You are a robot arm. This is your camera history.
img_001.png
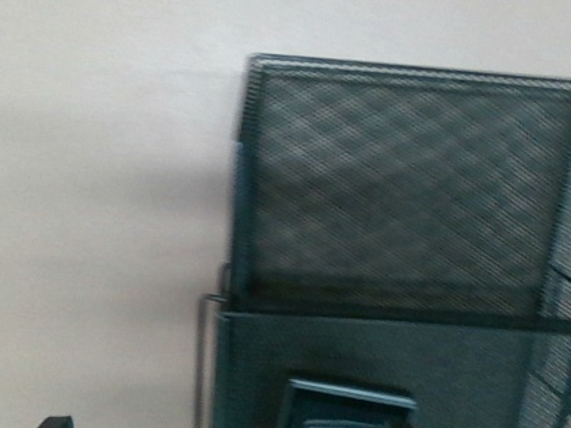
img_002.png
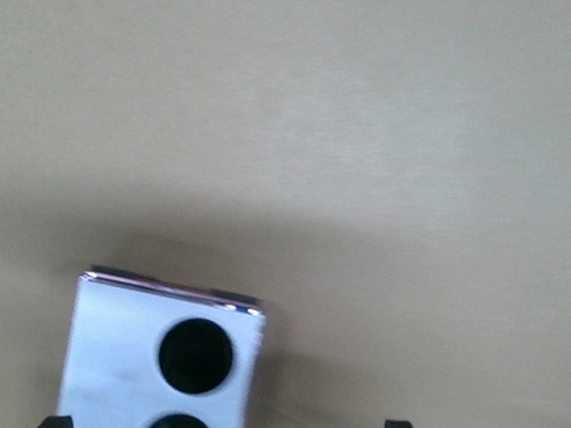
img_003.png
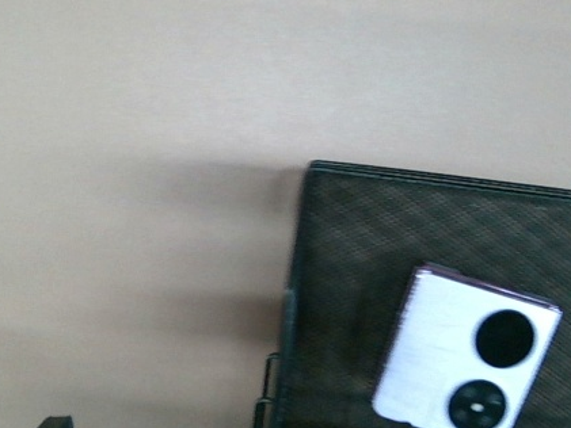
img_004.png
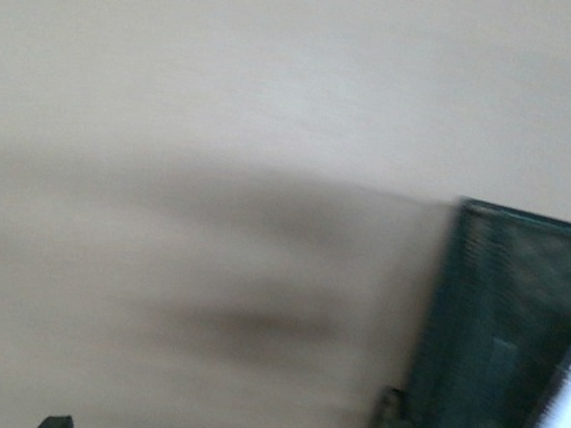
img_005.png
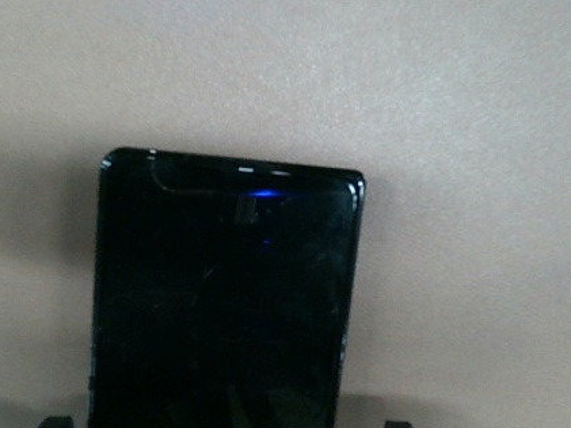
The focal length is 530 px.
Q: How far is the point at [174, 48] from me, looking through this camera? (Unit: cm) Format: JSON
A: {"estimate_cm": 14.6}
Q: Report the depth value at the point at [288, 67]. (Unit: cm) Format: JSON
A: {"estimate_cm": 14.8}
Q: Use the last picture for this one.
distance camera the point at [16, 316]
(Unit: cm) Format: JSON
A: {"estimate_cm": 15.4}
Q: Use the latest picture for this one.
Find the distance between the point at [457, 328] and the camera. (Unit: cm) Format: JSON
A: {"estimate_cm": 15.8}
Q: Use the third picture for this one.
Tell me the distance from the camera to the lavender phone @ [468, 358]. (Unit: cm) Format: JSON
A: {"estimate_cm": 26.9}
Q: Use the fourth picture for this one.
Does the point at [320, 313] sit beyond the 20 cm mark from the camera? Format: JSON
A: {"estimate": true}
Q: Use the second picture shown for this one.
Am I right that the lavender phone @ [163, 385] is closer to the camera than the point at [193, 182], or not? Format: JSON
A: {"estimate": true}
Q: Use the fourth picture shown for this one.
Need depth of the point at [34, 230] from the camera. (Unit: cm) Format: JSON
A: {"estimate_cm": 34.5}
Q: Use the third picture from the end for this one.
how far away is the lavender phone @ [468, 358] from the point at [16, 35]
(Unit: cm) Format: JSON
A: {"estimate_cm": 33.4}
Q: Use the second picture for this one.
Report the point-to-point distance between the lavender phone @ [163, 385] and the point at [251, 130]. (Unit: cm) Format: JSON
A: {"estimate_cm": 10.6}
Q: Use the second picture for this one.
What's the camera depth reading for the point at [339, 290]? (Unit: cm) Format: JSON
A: {"estimate_cm": 22.1}
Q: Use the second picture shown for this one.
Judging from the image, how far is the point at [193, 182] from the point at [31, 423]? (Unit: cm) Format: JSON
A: {"estimate_cm": 12.8}
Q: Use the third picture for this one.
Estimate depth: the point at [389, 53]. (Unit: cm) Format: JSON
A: {"estimate_cm": 33.0}
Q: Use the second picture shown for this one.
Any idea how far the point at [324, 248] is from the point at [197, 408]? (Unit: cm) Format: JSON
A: {"estimate_cm": 8.1}
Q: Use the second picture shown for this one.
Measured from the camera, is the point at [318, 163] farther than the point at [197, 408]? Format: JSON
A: {"estimate": true}
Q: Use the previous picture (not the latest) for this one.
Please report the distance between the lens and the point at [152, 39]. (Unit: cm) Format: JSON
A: {"estimate_cm": 32.8}
